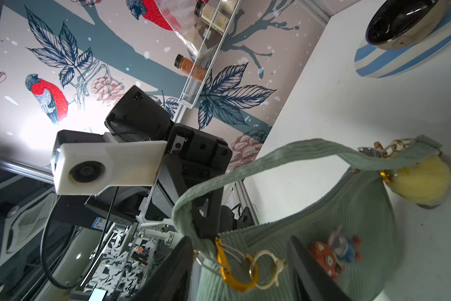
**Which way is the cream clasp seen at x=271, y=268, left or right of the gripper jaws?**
right

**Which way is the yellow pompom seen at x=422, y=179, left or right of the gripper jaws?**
right

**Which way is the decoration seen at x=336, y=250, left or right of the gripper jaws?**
right

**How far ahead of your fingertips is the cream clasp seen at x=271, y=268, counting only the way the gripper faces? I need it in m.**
0.012

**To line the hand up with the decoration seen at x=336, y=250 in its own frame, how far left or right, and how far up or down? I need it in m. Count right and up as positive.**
0.093, -0.066

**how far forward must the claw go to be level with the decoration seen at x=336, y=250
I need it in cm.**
4.3

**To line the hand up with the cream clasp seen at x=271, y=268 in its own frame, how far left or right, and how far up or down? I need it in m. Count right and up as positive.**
0.023, -0.041

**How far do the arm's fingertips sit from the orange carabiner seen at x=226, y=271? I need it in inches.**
1.0

